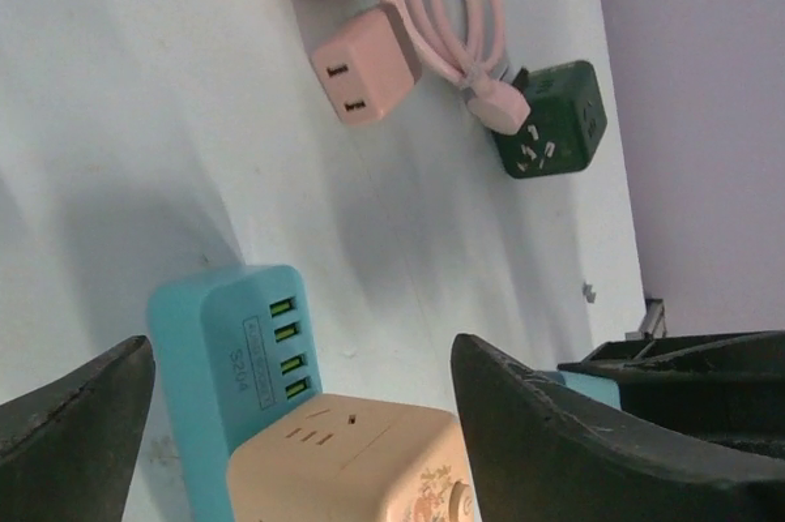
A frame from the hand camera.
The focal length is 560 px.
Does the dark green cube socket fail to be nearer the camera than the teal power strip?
Yes.

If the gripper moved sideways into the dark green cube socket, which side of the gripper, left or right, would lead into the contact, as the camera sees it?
Right.

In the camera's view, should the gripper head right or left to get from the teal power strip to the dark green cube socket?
Right.

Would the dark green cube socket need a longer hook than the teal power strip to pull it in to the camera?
Yes.

